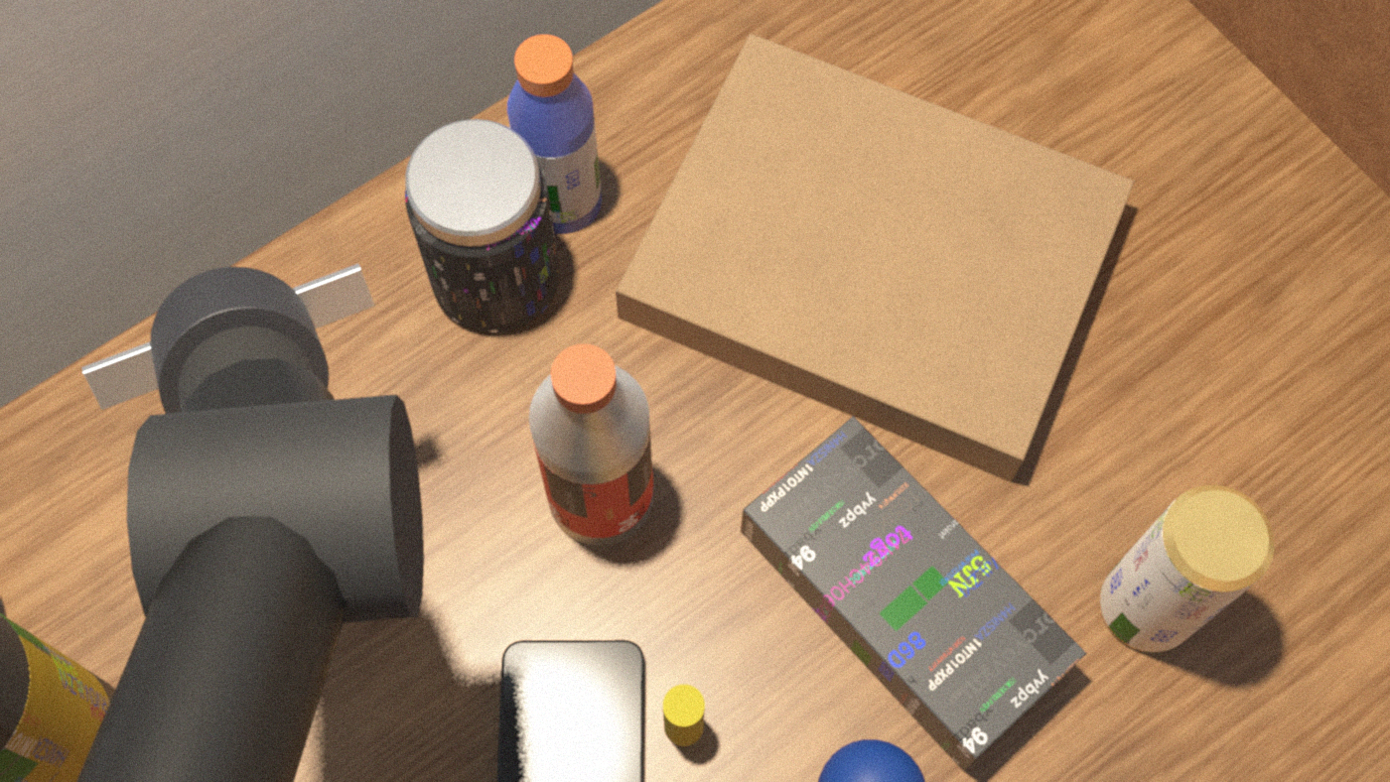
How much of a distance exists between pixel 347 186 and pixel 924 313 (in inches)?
18.50

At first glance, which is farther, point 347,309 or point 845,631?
point 845,631

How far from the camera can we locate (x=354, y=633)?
887 mm

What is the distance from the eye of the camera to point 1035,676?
2.754 feet

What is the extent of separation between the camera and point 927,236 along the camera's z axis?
3.080ft

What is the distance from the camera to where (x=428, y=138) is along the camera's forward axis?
0.863m

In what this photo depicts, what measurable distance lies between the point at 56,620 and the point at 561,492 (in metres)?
0.295

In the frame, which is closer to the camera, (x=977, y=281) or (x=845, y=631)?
(x=845, y=631)

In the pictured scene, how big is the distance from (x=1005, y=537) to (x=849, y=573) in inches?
4.19

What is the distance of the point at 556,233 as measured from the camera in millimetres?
980

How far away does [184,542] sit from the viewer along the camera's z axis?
57.0 cm

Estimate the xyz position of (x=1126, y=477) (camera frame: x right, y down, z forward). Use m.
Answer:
(0.245, 0.049, 0.925)

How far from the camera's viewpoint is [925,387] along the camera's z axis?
0.903 metres

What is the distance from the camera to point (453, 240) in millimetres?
851

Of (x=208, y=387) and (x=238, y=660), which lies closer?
(x=238, y=660)

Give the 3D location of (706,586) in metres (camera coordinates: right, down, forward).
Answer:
(0.006, 0.108, 0.899)

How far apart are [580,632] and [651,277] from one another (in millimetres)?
204
